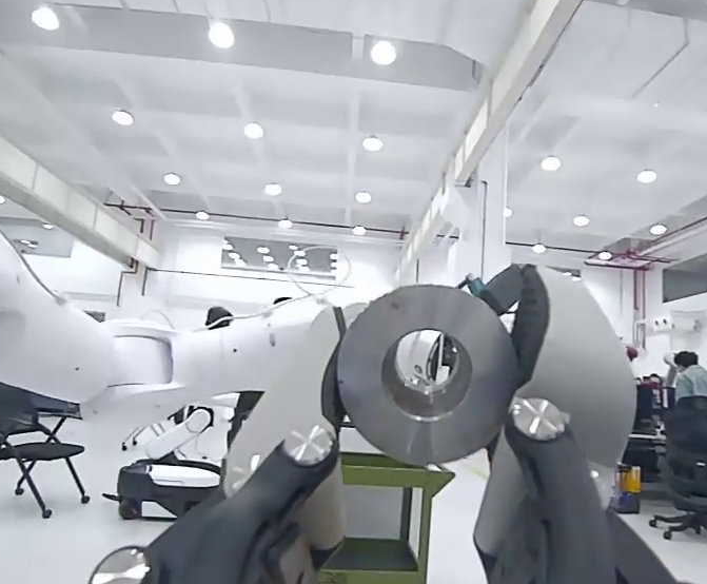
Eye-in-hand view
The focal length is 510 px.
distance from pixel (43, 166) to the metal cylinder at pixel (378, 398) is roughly 811 cm
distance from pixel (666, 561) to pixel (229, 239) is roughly 650 cm
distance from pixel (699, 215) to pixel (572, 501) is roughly 795 cm
